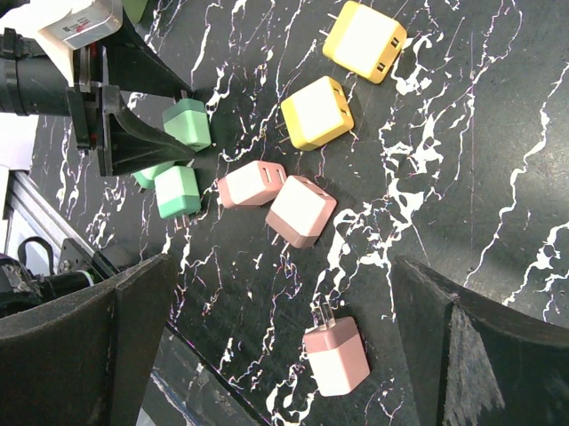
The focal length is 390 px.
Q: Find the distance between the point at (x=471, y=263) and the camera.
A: Approximately 24.6 cm.
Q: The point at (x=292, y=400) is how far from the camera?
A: Depth: 33.7 cm.
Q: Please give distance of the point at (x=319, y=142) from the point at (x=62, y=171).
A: roughly 46.4 cm
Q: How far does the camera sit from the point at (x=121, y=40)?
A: 33.0 cm.
